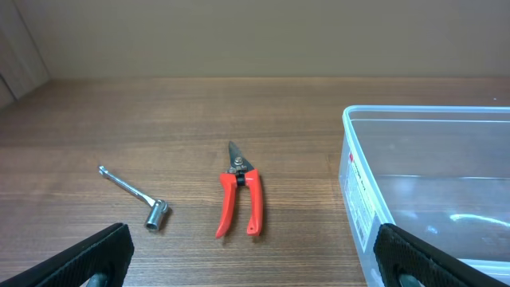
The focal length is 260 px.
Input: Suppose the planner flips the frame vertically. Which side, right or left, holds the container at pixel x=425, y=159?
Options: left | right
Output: right
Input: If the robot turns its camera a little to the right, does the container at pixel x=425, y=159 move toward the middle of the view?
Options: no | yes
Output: yes
